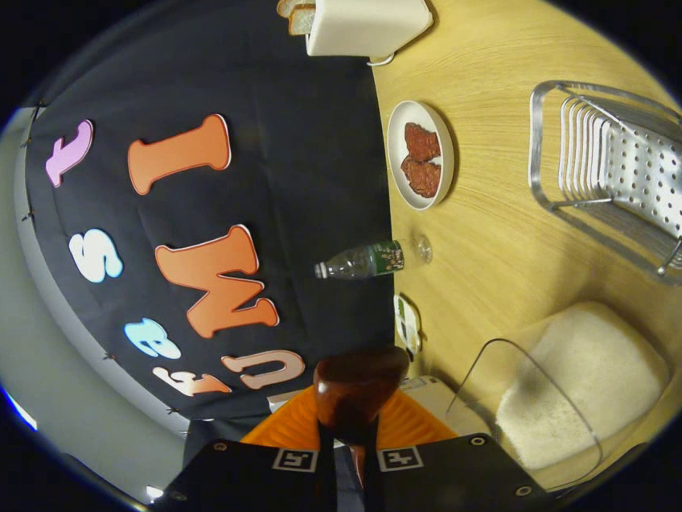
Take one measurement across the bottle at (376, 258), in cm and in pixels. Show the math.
True span ≈ 21.6 cm
Edges: (315, 271), (430, 248)
Apparent span = √((430 − 315)² + (271 − 248)²) = 117 px
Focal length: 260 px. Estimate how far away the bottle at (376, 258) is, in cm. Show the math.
Distance = focal length × true span / apparent span = 260 × 21.6 / 117 = 48.0 cm
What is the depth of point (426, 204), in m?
0.398
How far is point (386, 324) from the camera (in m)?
0.871
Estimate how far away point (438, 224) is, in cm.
42.4
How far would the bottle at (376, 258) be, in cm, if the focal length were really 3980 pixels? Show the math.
Distance = focal length × true span / apparent span = 3980 × 21.6 / 117 = 734.8 cm
